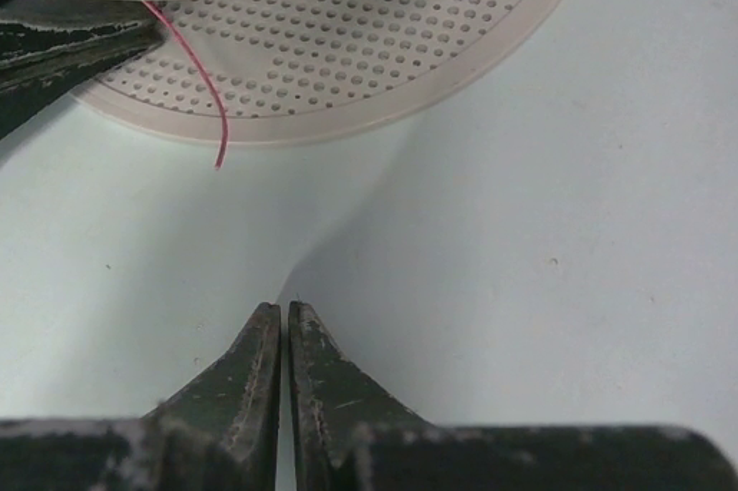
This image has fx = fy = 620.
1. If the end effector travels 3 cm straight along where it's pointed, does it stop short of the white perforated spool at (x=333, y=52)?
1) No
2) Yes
2) Yes
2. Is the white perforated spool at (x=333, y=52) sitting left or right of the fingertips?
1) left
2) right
2) right
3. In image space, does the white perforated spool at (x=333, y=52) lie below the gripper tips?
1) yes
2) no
2) no
